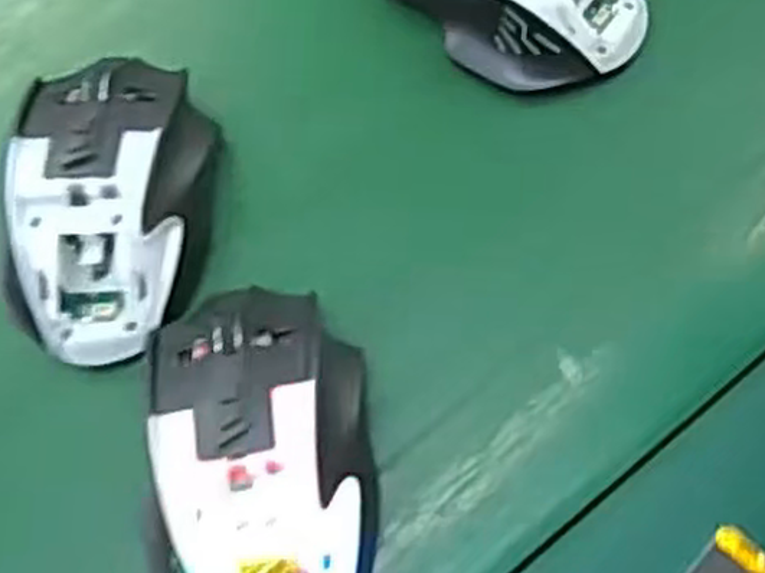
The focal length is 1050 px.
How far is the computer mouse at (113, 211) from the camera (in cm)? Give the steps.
Edge pixels: (111, 57), (111, 366)
Real size ≈ 11.3 cm
Size in the image = 366 - 57 = 309 px
Depth = focal length × real size / size in the image = 1050 × 11.3 / 309 = 38.4 cm
